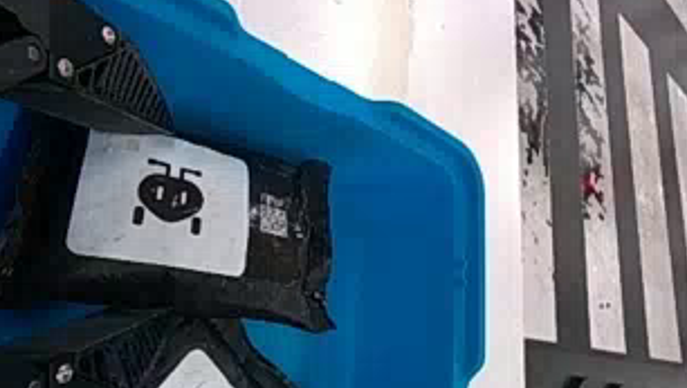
Range to pixel (x=667, y=12)?
Answer: 4.380m
distance from camera to the black packet near (x=189, y=205)?
Answer: 0.188m
How far away from the viewer does pixel (x=685, y=140) sit?
Answer: 4.042m
Pixel (x=16, y=50) vs pixel (x=178, y=229): is the first one nearer the camera? Return a boolean.
Answer: True
Of pixel (x=634, y=342) and pixel (x=194, y=283), which is a longer way from the camera?
Answer: Pixel (x=634, y=342)
How far apart are the black packet near (x=189, y=205) and pixel (x=667, y=12) in real space, point to point?
Answer: 5.343m
Give me the range from the camera to pixel (x=12, y=270).
Answer: 0.160m
